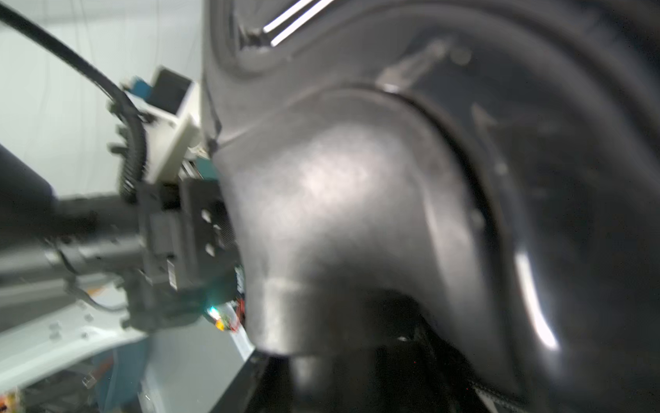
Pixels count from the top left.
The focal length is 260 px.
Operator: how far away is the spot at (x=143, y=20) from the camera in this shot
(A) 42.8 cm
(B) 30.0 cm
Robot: A
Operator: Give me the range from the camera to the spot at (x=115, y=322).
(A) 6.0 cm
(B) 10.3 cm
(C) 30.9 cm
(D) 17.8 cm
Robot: C
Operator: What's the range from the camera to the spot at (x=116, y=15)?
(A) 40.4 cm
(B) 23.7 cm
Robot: A
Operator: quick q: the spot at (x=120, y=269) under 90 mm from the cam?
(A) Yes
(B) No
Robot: B
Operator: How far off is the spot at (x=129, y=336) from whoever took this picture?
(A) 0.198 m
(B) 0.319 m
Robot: B
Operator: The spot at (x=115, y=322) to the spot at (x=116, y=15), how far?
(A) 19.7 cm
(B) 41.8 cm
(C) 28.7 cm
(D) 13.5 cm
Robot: B
